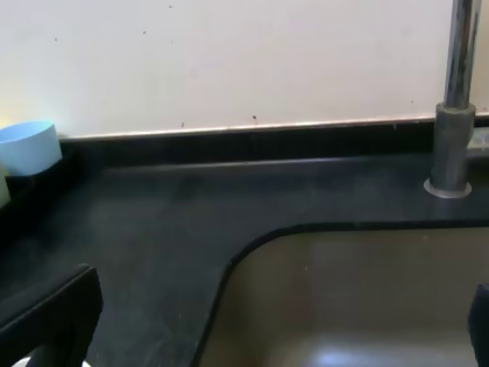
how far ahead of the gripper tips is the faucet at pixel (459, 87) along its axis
Around 28cm forward.
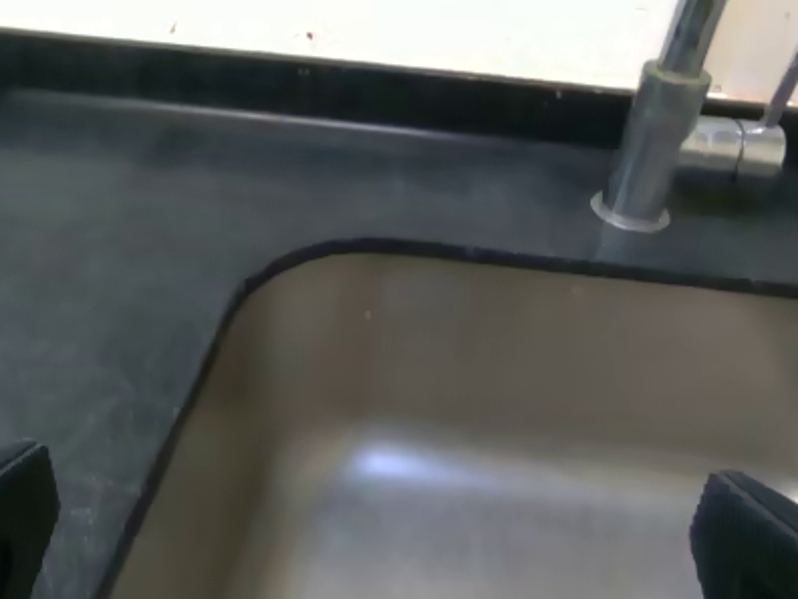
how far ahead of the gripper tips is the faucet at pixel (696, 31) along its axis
Around 29cm forward.
